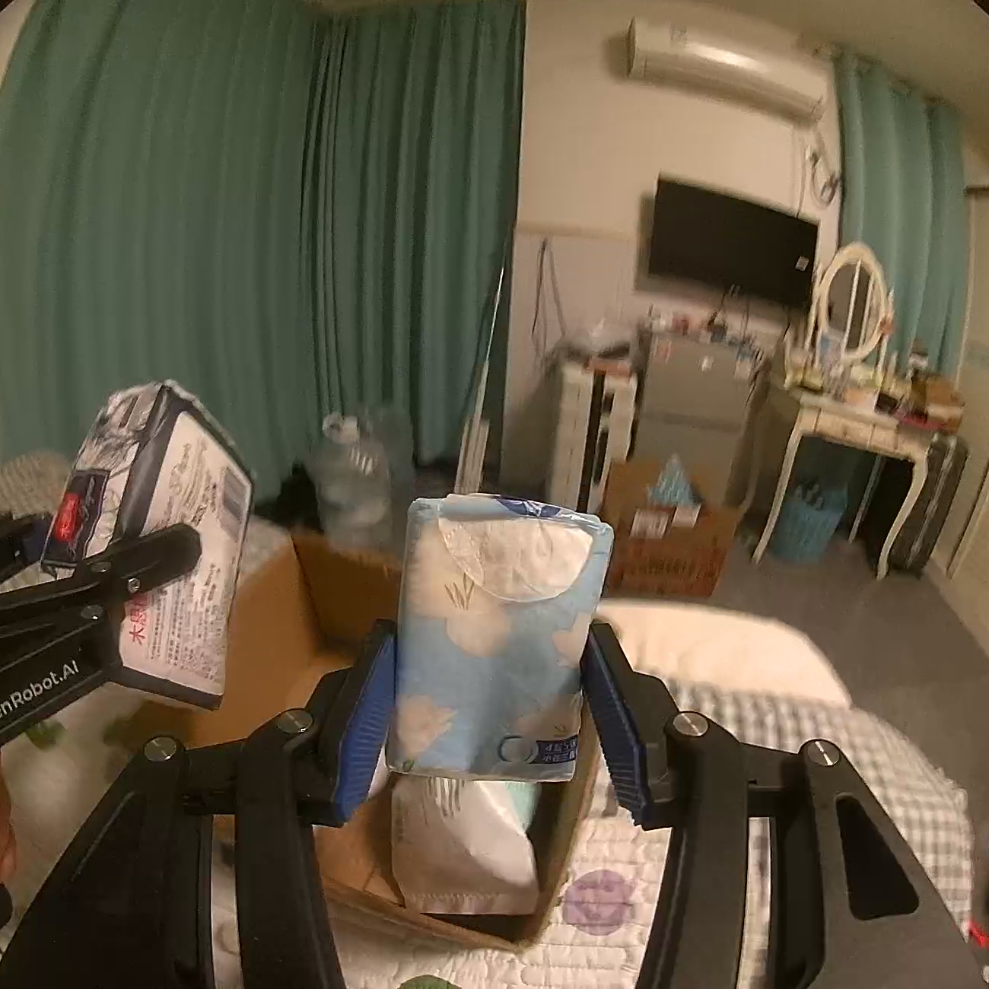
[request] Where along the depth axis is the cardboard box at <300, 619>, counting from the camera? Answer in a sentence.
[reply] Along the camera's viewing axis, the cardboard box at <300, 619> is 298 millimetres out.
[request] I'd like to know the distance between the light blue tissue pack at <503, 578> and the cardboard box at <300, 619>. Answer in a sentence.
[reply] The estimated distance from the cardboard box at <300, 619> to the light blue tissue pack at <503, 578> is 244 millimetres.
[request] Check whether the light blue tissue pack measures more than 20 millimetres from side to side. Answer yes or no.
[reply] Yes.
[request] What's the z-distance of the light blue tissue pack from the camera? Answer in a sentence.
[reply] In this image, the depth of the light blue tissue pack is roughly 103 millimetres.
